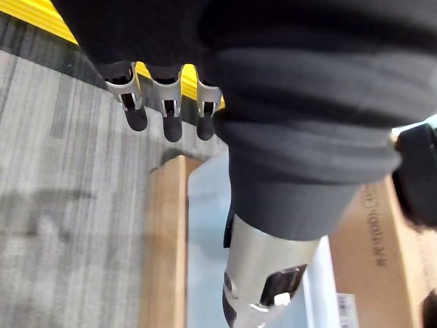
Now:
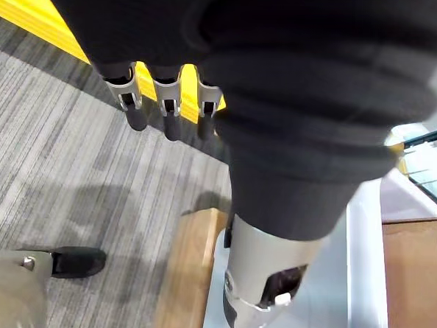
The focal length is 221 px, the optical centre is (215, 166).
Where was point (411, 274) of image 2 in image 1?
hidden
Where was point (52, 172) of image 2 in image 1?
[8, 144]
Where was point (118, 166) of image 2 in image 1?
[77, 133]
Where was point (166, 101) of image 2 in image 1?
on the gripper
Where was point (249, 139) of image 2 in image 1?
on the gripper
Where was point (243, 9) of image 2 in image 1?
on the gripper
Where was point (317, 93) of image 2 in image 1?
on the gripper
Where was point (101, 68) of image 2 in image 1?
on the gripper
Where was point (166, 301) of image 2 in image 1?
[151, 246]
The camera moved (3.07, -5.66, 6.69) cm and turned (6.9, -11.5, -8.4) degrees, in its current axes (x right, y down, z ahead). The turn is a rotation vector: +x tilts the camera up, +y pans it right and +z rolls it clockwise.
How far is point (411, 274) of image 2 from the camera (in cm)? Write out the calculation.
Same point in image 1: hidden, so can't triangulate
Depth ≈ 22.3 cm
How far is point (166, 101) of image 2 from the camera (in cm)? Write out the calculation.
Same point in image 1: it moves with the camera, so can't triangulate
Depth ≈ 16.2 cm
